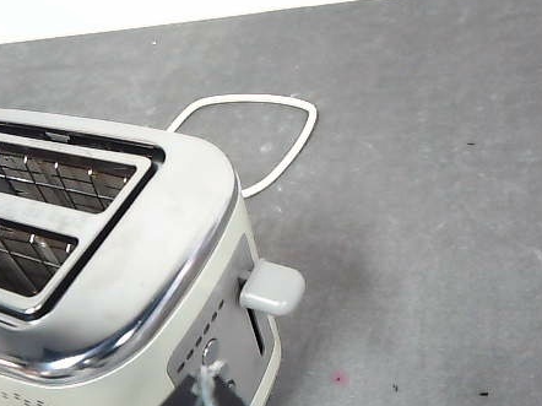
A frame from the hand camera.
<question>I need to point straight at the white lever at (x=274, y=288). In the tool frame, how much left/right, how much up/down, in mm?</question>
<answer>31 to the right, 30 down</answer>
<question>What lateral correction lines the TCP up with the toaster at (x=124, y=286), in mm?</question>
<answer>36 to the left</answer>
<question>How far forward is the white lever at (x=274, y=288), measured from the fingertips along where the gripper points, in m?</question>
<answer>0.134</answer>
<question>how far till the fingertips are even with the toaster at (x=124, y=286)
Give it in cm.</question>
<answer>9.9</answer>
